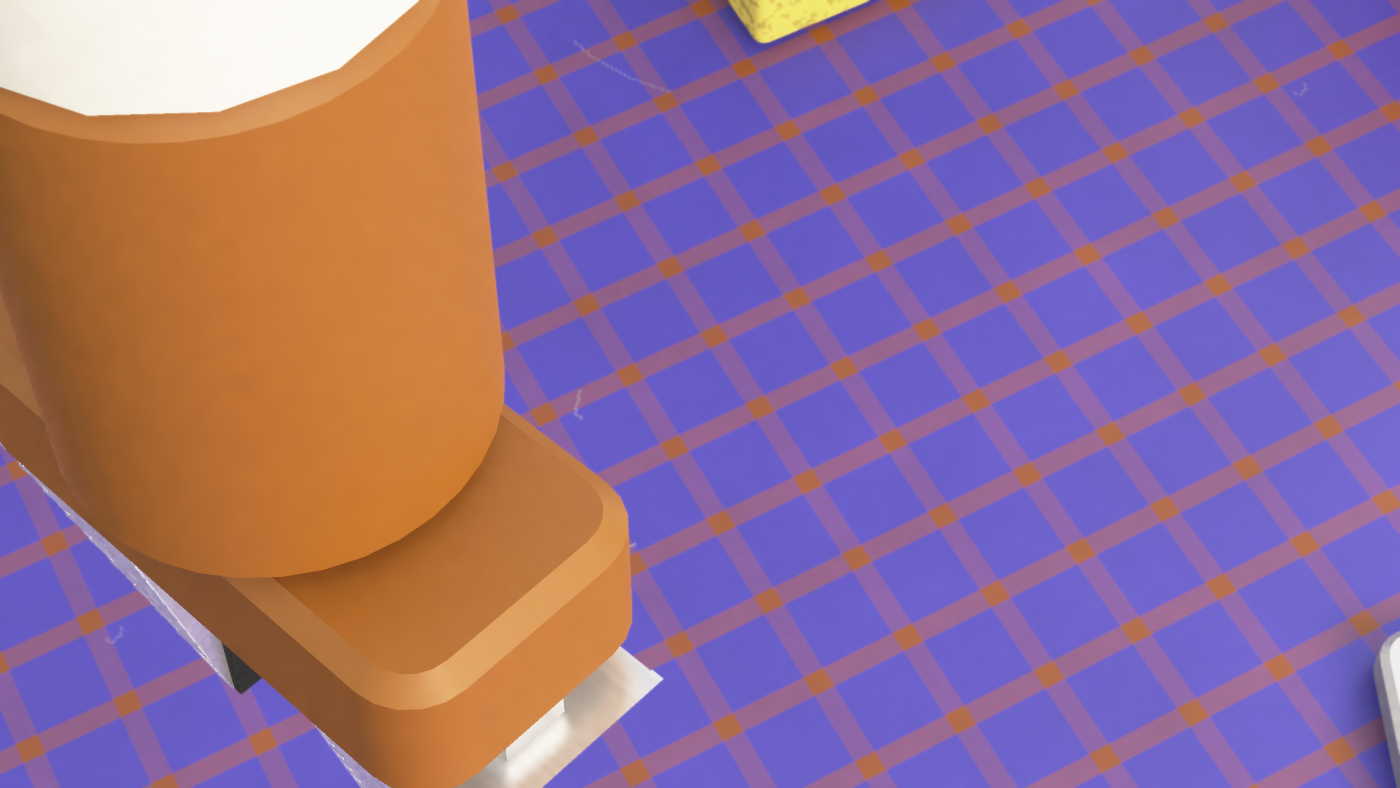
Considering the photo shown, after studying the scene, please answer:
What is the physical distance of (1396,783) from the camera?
2.071 ft

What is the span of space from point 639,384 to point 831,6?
13.9cm

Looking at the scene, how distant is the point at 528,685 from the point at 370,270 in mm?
66

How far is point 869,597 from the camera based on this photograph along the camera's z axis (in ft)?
2.18

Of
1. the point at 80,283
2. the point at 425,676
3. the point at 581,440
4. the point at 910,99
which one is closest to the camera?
the point at 80,283

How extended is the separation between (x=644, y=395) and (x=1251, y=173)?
0.616ft

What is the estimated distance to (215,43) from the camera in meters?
0.24

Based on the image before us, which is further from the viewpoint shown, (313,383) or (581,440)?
(581,440)

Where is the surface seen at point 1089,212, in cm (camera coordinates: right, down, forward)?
(11.1, -5.2, 72.6)

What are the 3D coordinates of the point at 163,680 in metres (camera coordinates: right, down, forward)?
(-0.137, 0.073, 0.654)

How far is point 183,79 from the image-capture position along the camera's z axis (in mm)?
241

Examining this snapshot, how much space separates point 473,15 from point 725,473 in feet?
0.58

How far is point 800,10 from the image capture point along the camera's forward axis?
0.75 m

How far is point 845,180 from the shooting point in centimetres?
73.3

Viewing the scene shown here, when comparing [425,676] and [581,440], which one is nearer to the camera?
[425,676]

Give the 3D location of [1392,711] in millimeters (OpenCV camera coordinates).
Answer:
(171, 79, 633)

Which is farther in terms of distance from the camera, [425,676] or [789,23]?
[789,23]

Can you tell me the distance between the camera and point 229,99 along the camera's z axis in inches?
9.62

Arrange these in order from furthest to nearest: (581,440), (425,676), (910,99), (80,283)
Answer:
(910,99) → (581,440) → (425,676) → (80,283)

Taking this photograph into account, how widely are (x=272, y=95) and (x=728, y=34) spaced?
0.52 m

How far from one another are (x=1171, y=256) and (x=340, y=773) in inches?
10.67

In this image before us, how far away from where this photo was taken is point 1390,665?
0.64 metres

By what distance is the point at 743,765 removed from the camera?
0.64 m
